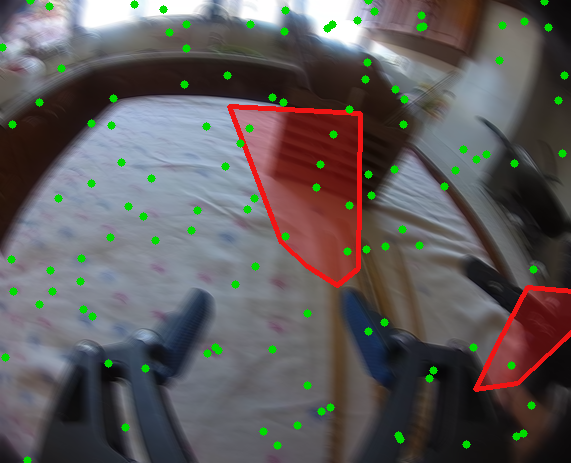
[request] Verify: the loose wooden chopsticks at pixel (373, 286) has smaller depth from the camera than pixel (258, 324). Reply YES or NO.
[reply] NO
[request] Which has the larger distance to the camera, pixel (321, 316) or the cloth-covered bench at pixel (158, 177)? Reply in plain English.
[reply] My answer is the cloth-covered bench at pixel (158, 177).
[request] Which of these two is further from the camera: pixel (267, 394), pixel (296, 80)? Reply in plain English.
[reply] Pixel (296, 80) is further.
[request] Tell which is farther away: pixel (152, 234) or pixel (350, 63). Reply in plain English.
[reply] Pixel (350, 63) lies farther out.
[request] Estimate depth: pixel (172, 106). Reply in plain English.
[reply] It's about 36.8 centimeters away.
